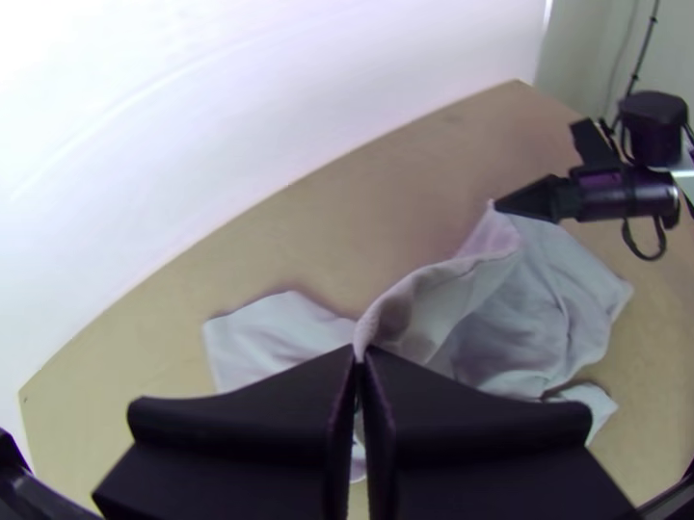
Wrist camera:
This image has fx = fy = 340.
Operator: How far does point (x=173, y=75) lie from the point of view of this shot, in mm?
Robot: 282
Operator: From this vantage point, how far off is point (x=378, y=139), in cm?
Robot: 52.3
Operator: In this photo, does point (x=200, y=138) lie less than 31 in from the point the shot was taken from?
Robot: yes
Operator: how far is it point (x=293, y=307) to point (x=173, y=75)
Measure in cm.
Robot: 29.4
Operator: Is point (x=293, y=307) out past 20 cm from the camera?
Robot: yes
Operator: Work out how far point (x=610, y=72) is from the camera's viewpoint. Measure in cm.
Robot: 97.9
